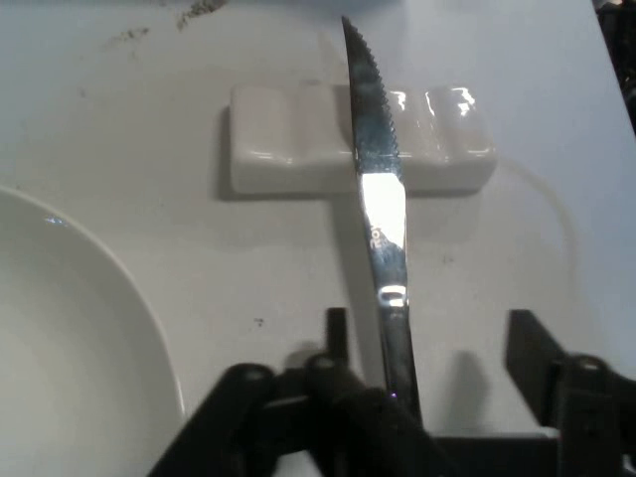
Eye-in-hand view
Of the two, the silver knife seen at (384, 209) and the surface at (333, 56), which one is farther back?
A) the silver knife seen at (384, 209) B) the surface at (333, 56)
Answer: B
Need depth of the surface at (372, 205) from the camera.
A) 167 cm B) 44 cm C) 86 cm D) 22 cm
Answer: D
Tell me: the white plate seen at (70, 348) or the surface at (73, 98), which is nearer the camera?
A) the surface at (73, 98) B) the white plate seen at (70, 348)
Answer: B
Compute the depth of the surface at (517, 89) in camera coordinates.
A) 28 cm B) 57 cm C) 40 cm
Answer: A
Please compute the straight-line distance between the surface at (333, 56) and the white plate seen at (70, 348).
A) 11 cm B) 24 cm C) 16 cm
Answer: C
Need to know the nearer one: the surface at (339, 107) or the surface at (63, 352).
A) the surface at (339, 107) B) the surface at (63, 352)
Answer: B
What's the camera's distance to the surface at (553, 301)?
A) 15 cm B) 24 cm
Answer: B
